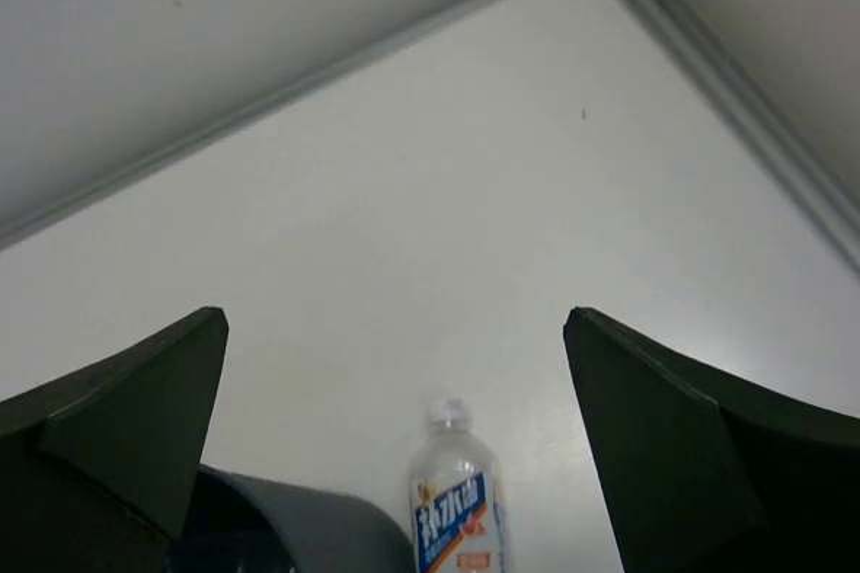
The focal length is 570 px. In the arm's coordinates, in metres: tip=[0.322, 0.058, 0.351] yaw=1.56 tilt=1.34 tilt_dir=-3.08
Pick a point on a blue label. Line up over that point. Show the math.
Blue label: pixel (460, 505)
Where the gripper would land: (519, 458)
Gap right in the picture: about -0.038 m
Gap up in the picture: about -0.036 m
Picture right, in the arm's axes = (cos(yaw), sin(yaw)) = (cos(1.56), sin(1.56)) = (0.011, 1.000)
Picture up, in the arm's axes = (-sin(yaw), cos(yaw)) = (-1.000, 0.011)
Move = gap right * picture right + gap up * picture up = -0.038 * (0.011, 1.000) + (-0.036) * (-1.000, 0.011) = (0.036, -0.038) m
Target = tip + move = (0.322, 0.058) + (0.036, -0.038) = (0.358, 0.020) m
Distance to move = sqrt(0.036^2 + (-0.038)^2) = 0.052 m
Lined up already (within 0.02 m)? 0.052 >= 0.02, so no
